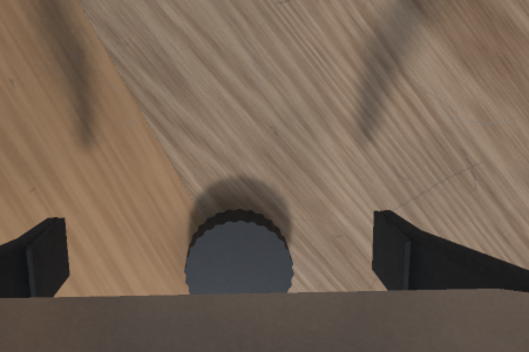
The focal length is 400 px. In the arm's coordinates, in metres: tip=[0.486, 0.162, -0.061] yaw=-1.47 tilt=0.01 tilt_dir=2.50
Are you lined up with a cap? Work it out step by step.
Cap: at (238, 256)
Where the gripper would land: (221, 208)
Offset right in the image ≈ 0.007 m
Offset up in the image ≈ -0.015 m
Image right, in the arm's axes = (cos(yaw), sin(yaw)) = (cos(-1.47), sin(-1.47)) = (0.101, -0.995)
Image up, in the arm's axes = (-sin(yaw), cos(yaw)) = (0.995, 0.101)
Move = offset right · image right + offset up · image up = 0.007 · (0.101, -0.995) + (-0.015) · (0.995, 0.101) = (-0.014, -0.008) m
New position = tip + move = (0.486, 0.162) + (-0.014, -0.008) = (0.472, 0.154) m
Length of the move = √((-0.014)² + (-0.008)²) = 0.016 m
Lined up (within 0.02 m)? 0.016 < 0.02, so yes
